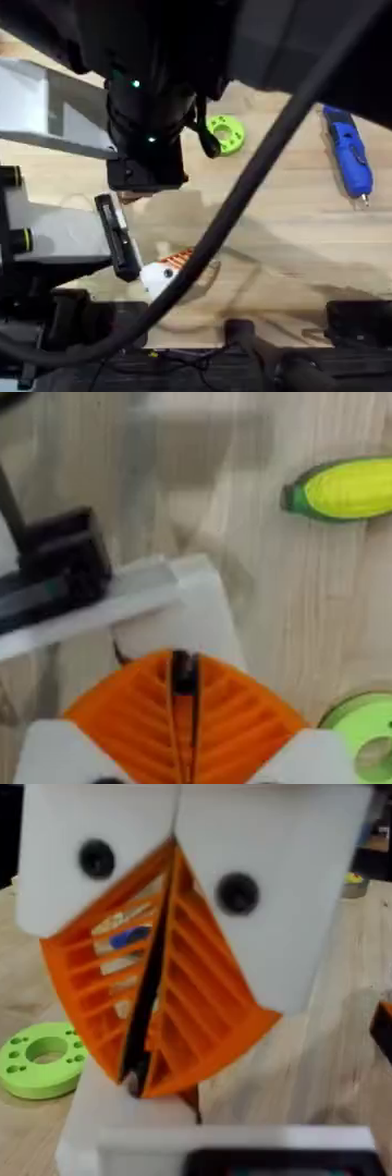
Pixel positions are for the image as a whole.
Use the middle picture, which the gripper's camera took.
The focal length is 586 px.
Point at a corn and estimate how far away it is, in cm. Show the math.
Pixel: (360, 487)
Edge pixels: (355, 458), (361, 521)
Span in the image = sqrt((361 - 355)^2 + (521 - 458)^2) = 63 px
Real span ≈ 3.6 cm
Distance = focal length * real span / span in the image = 586 * 3.6 / 63 = 33.5 cm
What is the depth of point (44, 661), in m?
0.385
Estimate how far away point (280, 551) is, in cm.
37.7
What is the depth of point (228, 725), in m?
0.167
